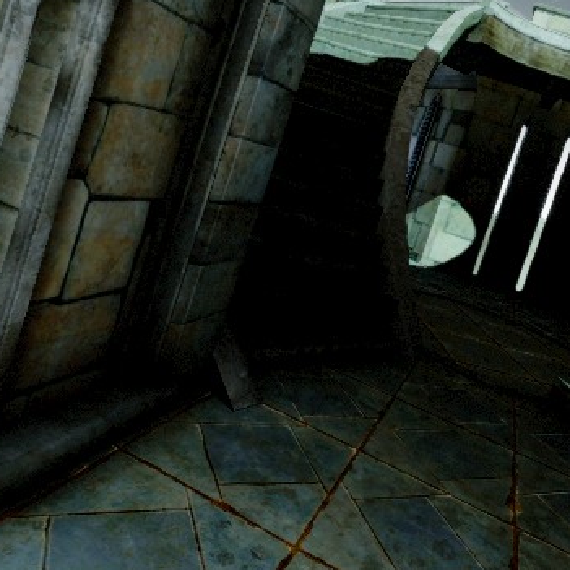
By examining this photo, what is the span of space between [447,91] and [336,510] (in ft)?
33.2

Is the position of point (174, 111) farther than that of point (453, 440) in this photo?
No

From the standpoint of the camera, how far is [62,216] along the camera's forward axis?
2243 millimetres

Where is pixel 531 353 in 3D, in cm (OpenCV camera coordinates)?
(319, 85, 651)

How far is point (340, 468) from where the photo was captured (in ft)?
10.1

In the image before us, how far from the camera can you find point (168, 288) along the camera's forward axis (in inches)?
118

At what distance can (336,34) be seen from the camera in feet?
23.7

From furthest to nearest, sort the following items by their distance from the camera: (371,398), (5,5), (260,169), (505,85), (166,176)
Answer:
1. (505,85)
2. (371,398)
3. (260,169)
4. (166,176)
5. (5,5)

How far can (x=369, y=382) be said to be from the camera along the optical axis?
4.27 meters

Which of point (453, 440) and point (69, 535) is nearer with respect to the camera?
point (69, 535)

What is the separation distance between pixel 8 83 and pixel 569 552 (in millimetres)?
3371

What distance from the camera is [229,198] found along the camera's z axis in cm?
291

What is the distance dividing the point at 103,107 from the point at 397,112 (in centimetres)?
453

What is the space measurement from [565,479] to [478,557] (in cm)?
138

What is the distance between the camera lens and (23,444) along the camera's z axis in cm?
242

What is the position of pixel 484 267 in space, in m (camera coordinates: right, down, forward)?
(4.20, -0.40, 10.45)

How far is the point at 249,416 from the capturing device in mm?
3341

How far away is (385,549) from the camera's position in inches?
101

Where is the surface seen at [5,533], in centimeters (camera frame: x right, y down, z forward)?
(-95, 83, 220)

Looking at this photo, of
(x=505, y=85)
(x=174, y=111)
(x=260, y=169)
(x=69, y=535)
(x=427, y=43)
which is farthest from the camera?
(x=505, y=85)

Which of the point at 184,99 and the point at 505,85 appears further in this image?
the point at 505,85

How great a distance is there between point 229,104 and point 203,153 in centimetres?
29

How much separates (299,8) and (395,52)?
465cm
